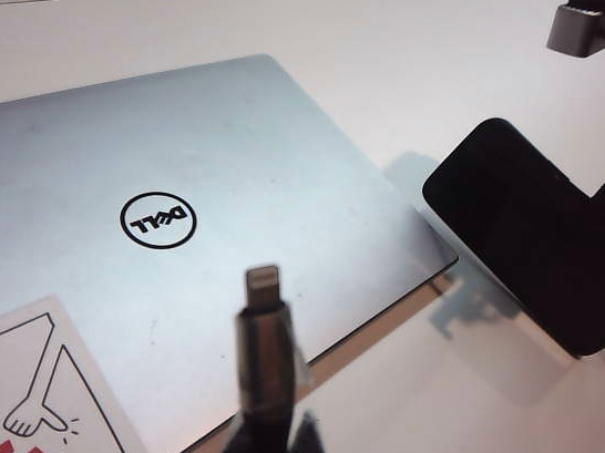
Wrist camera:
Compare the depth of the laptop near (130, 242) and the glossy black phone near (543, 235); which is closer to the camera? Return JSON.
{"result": "laptop"}
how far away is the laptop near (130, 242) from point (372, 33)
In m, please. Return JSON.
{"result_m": 0.371}
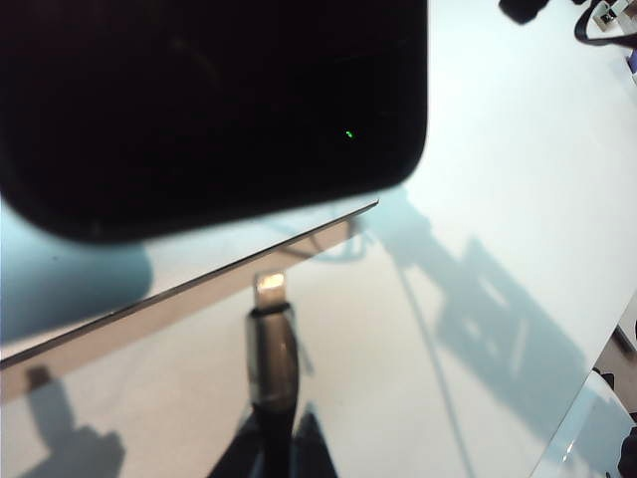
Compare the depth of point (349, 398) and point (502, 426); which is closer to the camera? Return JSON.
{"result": "point (349, 398)"}
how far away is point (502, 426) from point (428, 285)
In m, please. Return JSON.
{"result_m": 0.098}
